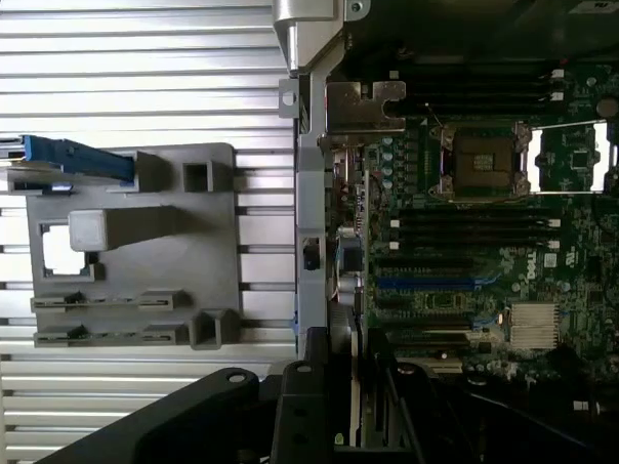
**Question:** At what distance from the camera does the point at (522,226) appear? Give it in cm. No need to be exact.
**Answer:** The camera is 38 cm from the point at (522,226).

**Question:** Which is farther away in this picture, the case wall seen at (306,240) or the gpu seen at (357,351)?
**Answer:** The case wall is more distant.

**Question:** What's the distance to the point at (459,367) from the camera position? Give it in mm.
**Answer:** That's 385 mm.

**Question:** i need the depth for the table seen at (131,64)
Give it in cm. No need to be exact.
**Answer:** 41 cm, roughly.

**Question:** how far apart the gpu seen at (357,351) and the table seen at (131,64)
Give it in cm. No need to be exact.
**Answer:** Best guess: 40 cm.

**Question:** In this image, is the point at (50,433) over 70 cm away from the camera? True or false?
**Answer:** false

